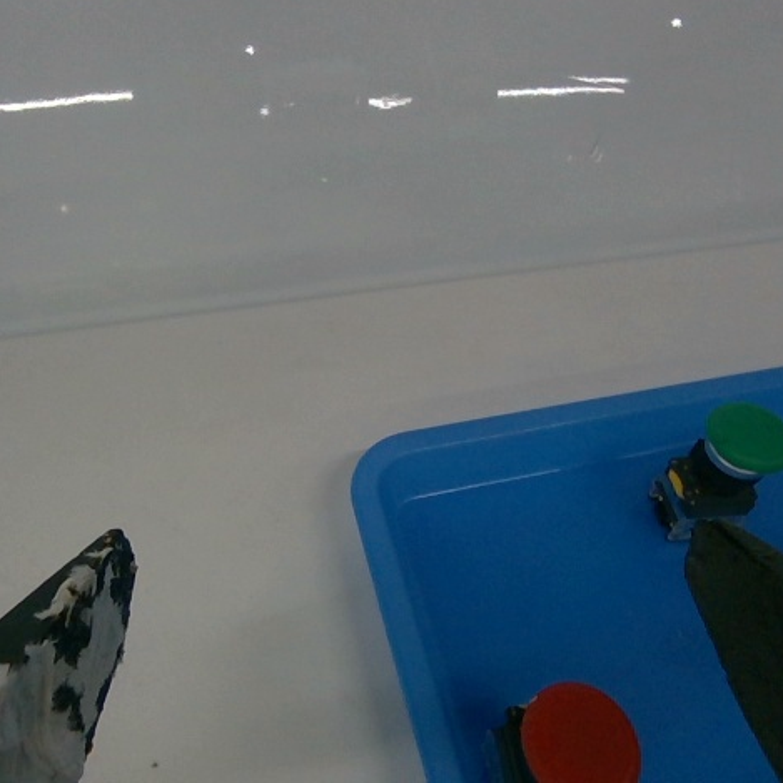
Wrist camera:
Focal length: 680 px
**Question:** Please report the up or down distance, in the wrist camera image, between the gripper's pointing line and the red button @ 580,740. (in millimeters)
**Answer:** Down 135 mm

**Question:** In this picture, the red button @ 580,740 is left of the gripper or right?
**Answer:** Right

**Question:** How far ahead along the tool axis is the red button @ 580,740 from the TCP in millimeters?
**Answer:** 54 mm

